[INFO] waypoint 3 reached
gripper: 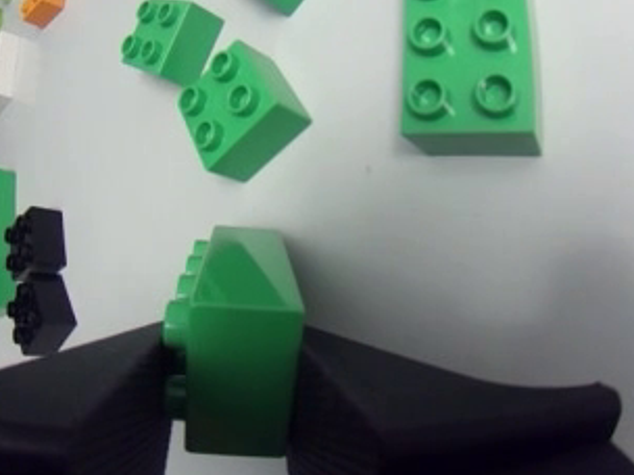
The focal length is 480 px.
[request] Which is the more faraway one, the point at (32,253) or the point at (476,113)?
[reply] The point at (32,253), by depth.
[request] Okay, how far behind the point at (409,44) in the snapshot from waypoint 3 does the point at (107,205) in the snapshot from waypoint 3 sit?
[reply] 9.4 centimeters behind.
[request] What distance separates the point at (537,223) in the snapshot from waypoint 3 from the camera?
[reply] Depth: 10.5 centimeters.
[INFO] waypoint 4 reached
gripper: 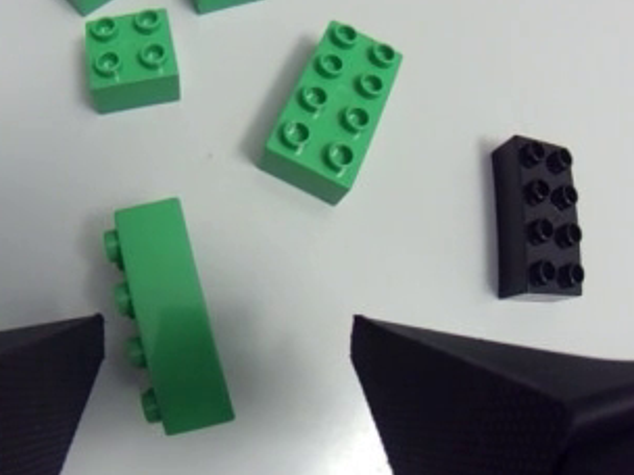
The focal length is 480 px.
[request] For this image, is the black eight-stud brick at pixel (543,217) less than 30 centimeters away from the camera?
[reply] Yes
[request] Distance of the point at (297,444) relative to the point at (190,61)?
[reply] About 14.7 centimeters, straight-line.
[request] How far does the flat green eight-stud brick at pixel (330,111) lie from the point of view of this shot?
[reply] That's 15.9 centimeters.
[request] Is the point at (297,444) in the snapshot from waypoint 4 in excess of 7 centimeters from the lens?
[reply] Yes
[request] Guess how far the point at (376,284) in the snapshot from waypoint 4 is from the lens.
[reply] Maybe 16.8 centimeters.
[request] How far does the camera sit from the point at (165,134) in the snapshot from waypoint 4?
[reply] About 16.2 centimeters.
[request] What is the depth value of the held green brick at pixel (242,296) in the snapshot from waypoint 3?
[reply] It's 8.5 centimeters away.
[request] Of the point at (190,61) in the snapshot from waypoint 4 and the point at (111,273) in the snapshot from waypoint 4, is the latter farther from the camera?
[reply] No
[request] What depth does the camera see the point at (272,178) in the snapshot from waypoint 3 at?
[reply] It's roughly 14.9 centimeters from the lens.
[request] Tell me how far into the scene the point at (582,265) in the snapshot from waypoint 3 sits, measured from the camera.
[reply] Around 9.8 centimeters.
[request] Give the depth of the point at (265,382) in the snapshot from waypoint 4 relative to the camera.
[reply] 15.2 centimeters or so.
